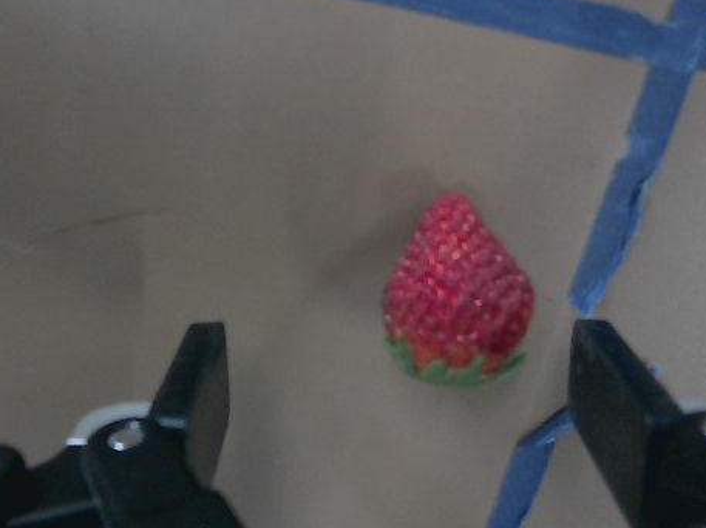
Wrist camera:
(1) please estimate depth for the red strawberry
Answer in a sentence.
Solution: The red strawberry is at a depth of 13.7 cm.
(2) Am I to the right of the red strawberry, meaning I should slide left? Write 1 for yes and 0 for no.
Solution: 0
(3) In this wrist-cam shot, should you move up or down to point straight at the red strawberry? Answer in a sentence.
Solution: As shown by the wrist cam, the gripper reaches the red strawberry in aim by moving up.
